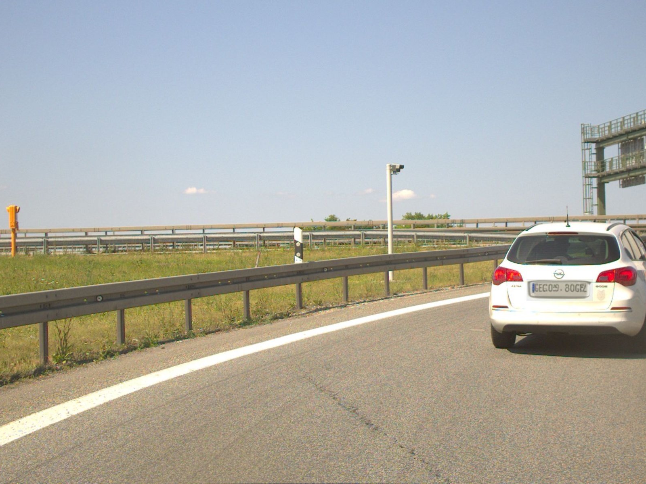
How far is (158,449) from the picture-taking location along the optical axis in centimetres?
898

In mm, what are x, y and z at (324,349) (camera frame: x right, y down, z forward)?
(22, 1212, 15665)

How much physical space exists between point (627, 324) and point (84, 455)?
7423 mm

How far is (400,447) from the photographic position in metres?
9.25

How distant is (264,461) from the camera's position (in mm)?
8702

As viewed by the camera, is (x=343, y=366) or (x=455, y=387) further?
(x=343, y=366)

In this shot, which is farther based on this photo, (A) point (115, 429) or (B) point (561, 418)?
(B) point (561, 418)

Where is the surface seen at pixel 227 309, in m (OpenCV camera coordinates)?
(-1.51, 1.05, 21.71)

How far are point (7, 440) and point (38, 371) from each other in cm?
367

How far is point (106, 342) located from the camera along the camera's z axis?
53.8 feet

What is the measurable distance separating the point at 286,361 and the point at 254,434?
4.78 metres

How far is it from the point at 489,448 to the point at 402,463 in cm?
90

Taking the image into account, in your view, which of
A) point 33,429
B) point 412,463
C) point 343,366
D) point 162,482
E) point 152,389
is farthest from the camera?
point 343,366

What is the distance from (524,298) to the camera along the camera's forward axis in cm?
1483

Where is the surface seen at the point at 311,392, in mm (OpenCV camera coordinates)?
(-104, 1300, 12052)

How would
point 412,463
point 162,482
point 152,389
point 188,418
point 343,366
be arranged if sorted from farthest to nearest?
1. point 343,366
2. point 152,389
3. point 188,418
4. point 412,463
5. point 162,482

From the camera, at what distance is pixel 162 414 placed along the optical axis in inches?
419

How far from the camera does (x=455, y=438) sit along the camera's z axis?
9.74m

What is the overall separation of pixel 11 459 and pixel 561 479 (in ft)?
11.0

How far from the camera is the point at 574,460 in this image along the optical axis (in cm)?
886

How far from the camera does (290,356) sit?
15.0 m

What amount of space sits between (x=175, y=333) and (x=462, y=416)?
7212 millimetres

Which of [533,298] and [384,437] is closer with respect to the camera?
[384,437]
